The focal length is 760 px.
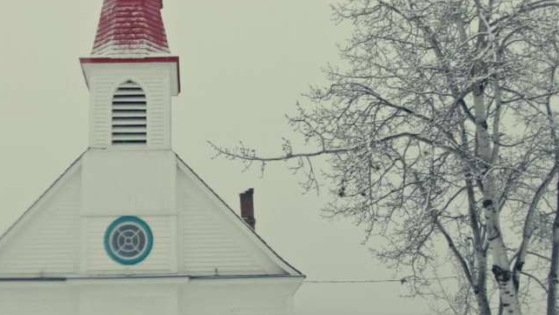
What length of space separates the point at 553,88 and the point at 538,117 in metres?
0.49

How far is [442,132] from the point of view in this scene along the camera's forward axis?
11316 mm

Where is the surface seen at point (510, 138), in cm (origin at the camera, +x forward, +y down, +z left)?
(1177, -29, -339)

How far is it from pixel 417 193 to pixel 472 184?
2.70 feet

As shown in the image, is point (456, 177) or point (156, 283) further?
point (156, 283)

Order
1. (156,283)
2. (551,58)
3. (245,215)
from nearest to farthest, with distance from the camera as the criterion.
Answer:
(551,58) → (156,283) → (245,215)

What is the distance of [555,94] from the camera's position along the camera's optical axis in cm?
1128

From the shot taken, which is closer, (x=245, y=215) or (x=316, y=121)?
(x=316, y=121)

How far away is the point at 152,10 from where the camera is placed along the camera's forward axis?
21547 millimetres

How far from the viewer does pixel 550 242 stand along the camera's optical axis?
12.5 metres

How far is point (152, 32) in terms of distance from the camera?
21175mm

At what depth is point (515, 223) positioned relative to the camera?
1298 centimetres

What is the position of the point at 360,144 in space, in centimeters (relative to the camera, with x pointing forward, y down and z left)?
(1137, -19, -116)

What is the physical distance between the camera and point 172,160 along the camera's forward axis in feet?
66.0

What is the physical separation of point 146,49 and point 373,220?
1089 centimetres

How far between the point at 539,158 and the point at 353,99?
2704mm

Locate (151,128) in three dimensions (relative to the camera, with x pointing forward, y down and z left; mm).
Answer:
(20364, -782, 3449)

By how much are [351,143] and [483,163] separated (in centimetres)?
187

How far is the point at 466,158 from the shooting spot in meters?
11.1

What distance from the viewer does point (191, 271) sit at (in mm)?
19686

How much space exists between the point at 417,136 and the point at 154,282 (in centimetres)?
944

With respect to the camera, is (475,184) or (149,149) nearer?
(475,184)

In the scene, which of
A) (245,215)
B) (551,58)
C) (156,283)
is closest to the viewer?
(551,58)
